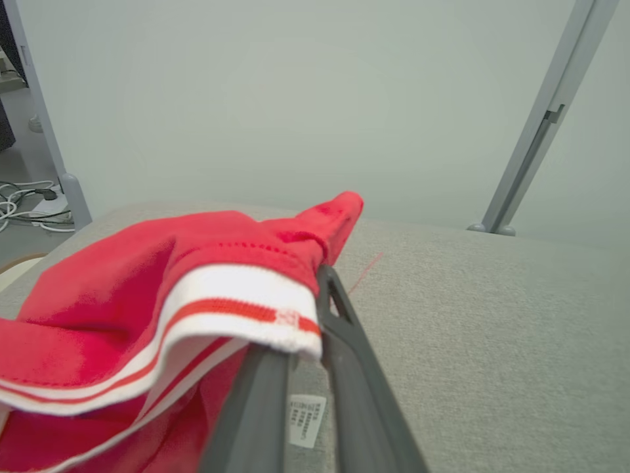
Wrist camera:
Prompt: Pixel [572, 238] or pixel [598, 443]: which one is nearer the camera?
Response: Looks like pixel [598, 443].

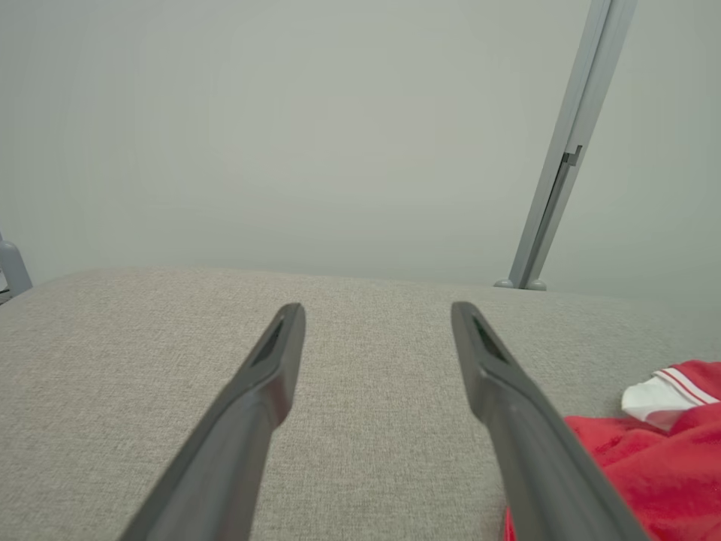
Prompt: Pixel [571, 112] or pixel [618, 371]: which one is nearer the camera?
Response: Looks like pixel [618, 371].

